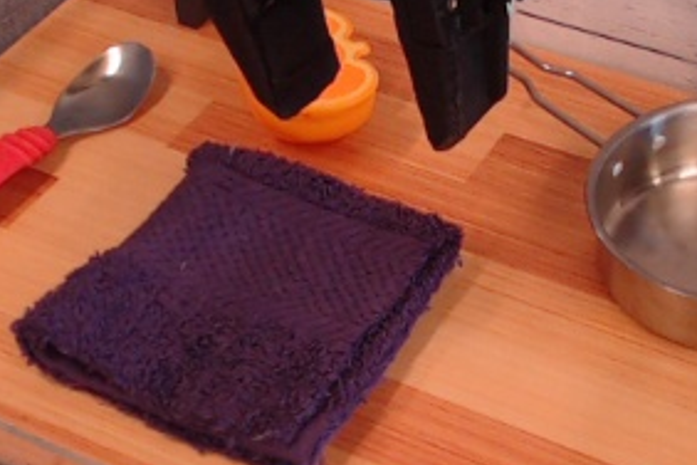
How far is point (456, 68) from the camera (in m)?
0.355
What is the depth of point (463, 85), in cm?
35.9
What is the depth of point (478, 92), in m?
0.378
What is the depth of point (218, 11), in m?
0.386
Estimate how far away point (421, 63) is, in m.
0.358
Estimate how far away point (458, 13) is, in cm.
34.7
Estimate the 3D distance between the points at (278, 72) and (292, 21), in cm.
1.4
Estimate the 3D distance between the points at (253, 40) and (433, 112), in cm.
5.5
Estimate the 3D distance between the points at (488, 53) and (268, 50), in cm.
6.0
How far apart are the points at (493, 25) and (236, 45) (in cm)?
7.0
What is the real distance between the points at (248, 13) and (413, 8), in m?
0.057
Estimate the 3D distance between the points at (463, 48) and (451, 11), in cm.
1.1
